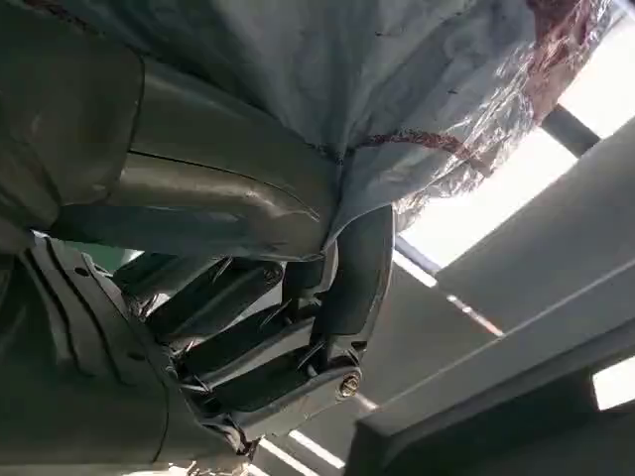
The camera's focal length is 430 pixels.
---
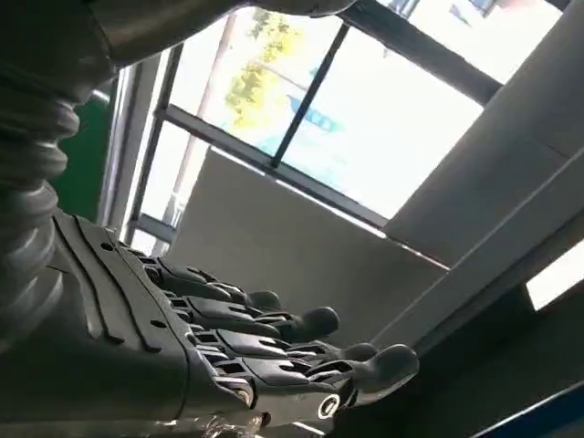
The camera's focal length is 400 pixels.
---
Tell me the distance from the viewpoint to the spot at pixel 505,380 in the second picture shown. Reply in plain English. Relative to the camera, the spot at pixel 505,380 in the second picture shown sits at a depth of 10.0 feet.
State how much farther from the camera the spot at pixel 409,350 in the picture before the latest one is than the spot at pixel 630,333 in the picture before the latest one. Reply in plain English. The distance from the camera to the spot at pixel 409,350 in the picture before the latest one exceeds that to the spot at pixel 630,333 in the picture before the latest one by 2.9 feet.
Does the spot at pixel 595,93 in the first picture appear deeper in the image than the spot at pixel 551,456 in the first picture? no
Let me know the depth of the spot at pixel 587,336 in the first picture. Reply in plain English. Seen from the camera, the spot at pixel 587,336 in the first picture lies at a depth of 9.1 feet.
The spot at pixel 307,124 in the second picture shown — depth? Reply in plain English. The spot at pixel 307,124 in the second picture shown is at a depth of 9.7 feet.
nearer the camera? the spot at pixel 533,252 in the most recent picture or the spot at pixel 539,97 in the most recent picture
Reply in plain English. Of the spot at pixel 533,252 in the most recent picture and the spot at pixel 539,97 in the most recent picture, the camera is closer to the spot at pixel 539,97 in the most recent picture.
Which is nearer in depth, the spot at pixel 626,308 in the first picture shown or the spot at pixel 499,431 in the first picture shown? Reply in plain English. Looking at the spot at pixel 626,308 in the first picture shown and the spot at pixel 499,431 in the first picture shown, what sits nearer the lens is the spot at pixel 626,308 in the first picture shown.
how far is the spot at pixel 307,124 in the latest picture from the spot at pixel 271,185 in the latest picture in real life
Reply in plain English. The estimated distance from the spot at pixel 307,124 in the latest picture to the spot at pixel 271,185 in the latest picture is 1.8 feet.
